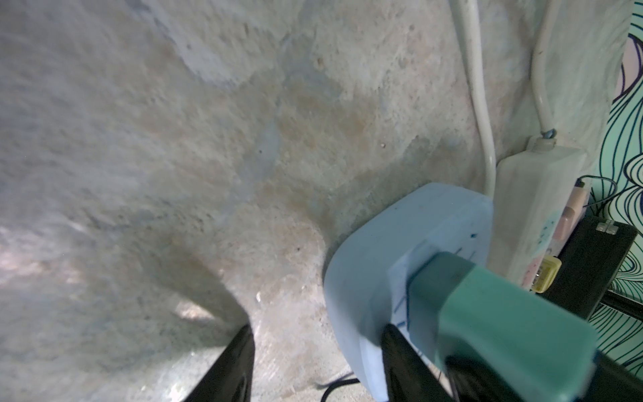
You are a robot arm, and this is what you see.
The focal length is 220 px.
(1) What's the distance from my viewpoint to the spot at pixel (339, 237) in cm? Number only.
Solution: 10.4
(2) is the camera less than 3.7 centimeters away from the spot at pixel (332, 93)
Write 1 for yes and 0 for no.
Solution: 0
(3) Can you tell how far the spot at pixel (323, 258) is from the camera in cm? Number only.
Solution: 10.3
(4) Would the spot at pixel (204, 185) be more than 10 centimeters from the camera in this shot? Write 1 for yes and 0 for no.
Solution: 0
